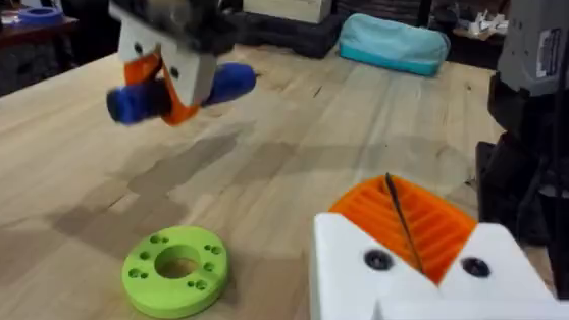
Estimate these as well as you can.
depth of pixel (323,35): 84.9 centimeters
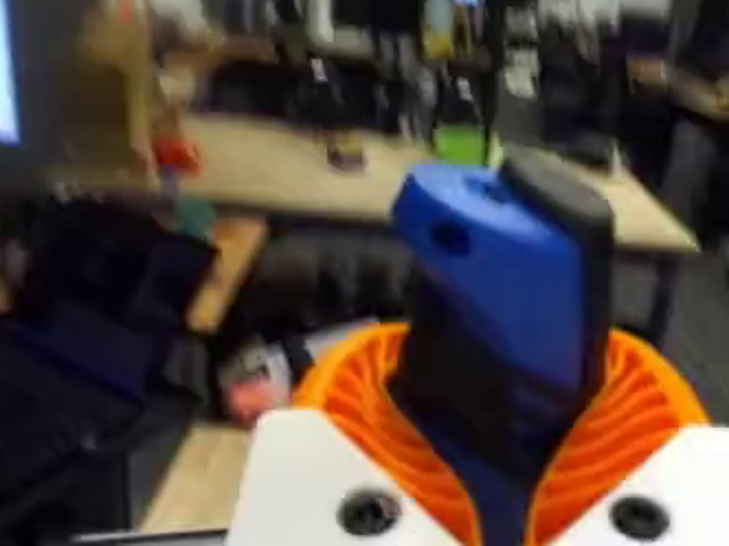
depth of pixel (40,406): 103.7 centimeters
